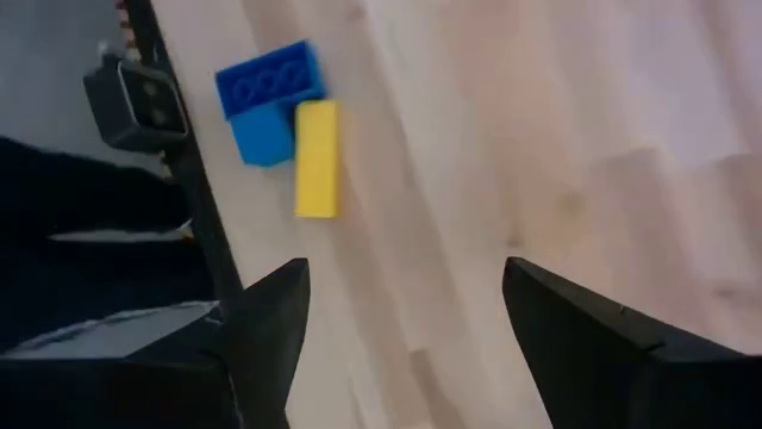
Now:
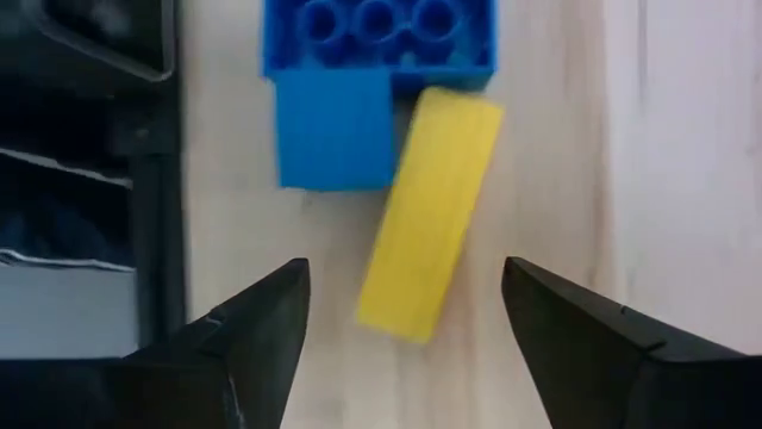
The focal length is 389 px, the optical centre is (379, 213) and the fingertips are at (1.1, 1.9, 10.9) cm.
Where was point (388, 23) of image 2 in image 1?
[272, 81]
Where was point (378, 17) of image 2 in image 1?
[267, 80]
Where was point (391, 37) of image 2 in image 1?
[273, 88]
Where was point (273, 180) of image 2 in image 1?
[242, 163]
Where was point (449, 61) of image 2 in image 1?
[301, 89]
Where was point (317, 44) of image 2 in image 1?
[246, 101]
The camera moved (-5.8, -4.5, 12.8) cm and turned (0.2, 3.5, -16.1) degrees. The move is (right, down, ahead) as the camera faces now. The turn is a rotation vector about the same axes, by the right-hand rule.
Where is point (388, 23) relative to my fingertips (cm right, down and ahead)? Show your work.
Match in image 1: (272, 81)
Lens distortion: small
Corrected for the turn = (272, 81) rotated by (-0.2, -3.5, 16.1) degrees = (288, 52)
Shift in x = 288 − 388 = -100 px
Pixels from centre = 288 − 379 = -91 px
Depth = (focal length × move right − pixels from centre × move ahead) ÷ shift = (389 × (-5.8) − (-91) × 12.8) ÷ (-100) = (-2256.2 − (-1164.8)) ÷ (-100) = -1091.4 ÷ (-100) = 10.9 cm
Right of the camera = (x − centre x) × depth ÷ focal length = (388 − 379) × 10.9 ÷ 389 = 0.3 cm
Down from the camera = (y − centre y) × depth ÷ focal length = (23 − 213) × 10.9 ÷ 389 = -5.3 cm
From the fingertips = (right, down, depth) − fingertips = (0.3, -5.3, 10.9) − (1.1, 1.9, 10.9) = (-0.8, -7.2, 0.0) cm
Between the fingers? no
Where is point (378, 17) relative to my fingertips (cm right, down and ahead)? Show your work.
Match in image 1: (267, 80)
Lens distortion: small
Corrected for the turn = (267, 80) rotated by (-0.2, -3.5, 16.1) degrees = (283, 50)
Shift in x = 283 − 378 = -95 px
Pixels from centre = 283 − 379 = -96 px
Depth = (focal length × move right − pixels from centre × move ahead) ÷ shift = (389 × (-5.8) − (-96) × 12.8) ÷ (-95) = (-2256.2 − (-1228.8)) ÷ (-95) = -1027.4 ÷ (-95) = 10.8 cm
Right of the camera = (x − centre x) × depth ÷ focal length = (378 − 379) × 10.8 ÷ 389 = 0.0 cm
Down from the camera = (y − centre y) × depth ÷ focal length = (17 − 213) × 10.8 ÷ 389 = -5.4 cm
From the fingertips = (right, down, depth) − fingertips = (0.0, -5.4, 10.8) − (1.1, 1.9, 10.9) = (-1.1, -7.3, -0.1) cm
Between the fingers? no
